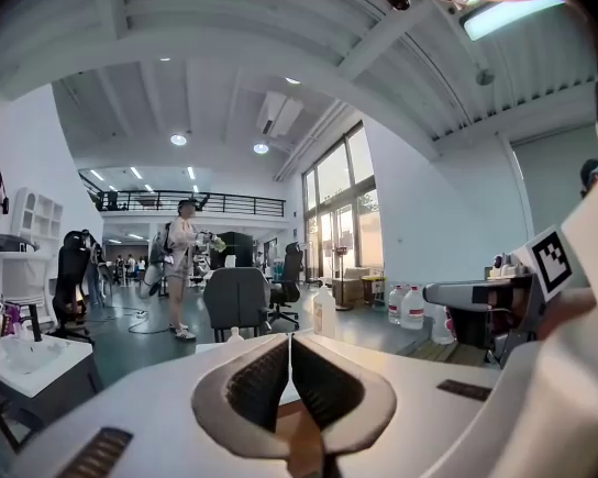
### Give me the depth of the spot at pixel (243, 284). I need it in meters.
0.99

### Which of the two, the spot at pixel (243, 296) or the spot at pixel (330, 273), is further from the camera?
spot at pixel (330, 273)

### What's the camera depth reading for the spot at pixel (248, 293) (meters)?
1.01

